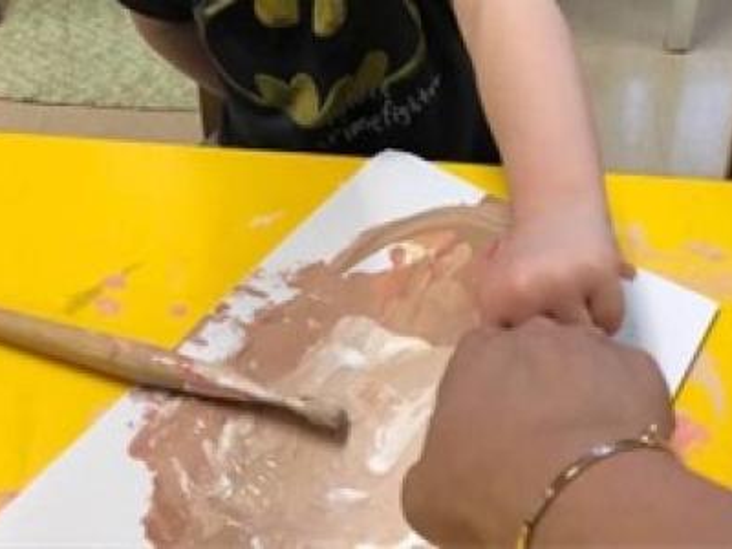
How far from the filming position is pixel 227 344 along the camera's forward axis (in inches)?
25.4

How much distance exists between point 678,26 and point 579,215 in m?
1.29

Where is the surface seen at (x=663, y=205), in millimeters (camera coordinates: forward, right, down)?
(725, 153, -35)

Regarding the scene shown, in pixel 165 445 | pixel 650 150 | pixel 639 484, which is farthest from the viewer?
pixel 650 150

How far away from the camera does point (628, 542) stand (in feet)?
1.51

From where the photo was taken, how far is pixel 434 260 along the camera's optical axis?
691 mm

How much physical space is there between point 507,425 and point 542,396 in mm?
23

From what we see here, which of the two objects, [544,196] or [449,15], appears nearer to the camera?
[544,196]

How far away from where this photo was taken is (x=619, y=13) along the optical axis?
1.98 metres

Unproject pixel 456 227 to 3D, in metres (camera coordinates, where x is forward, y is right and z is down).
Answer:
(0.71, 0.05, -0.02)

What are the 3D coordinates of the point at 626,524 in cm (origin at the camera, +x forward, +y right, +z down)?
(46, 9, 8)

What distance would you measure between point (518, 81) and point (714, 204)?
0.12 metres

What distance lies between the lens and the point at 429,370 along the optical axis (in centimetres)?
64

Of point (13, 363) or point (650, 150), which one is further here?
point (650, 150)

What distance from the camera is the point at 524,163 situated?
0.71 metres

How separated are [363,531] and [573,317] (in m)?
0.15

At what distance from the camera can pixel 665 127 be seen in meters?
1.78

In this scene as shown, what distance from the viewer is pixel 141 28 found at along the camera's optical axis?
1.05 metres

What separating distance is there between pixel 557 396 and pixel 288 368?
0.15 meters

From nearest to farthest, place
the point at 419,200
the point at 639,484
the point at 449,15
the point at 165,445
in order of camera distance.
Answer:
the point at 639,484 → the point at 165,445 → the point at 419,200 → the point at 449,15

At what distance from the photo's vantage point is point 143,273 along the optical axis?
2.22 ft

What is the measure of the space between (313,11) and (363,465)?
0.39m
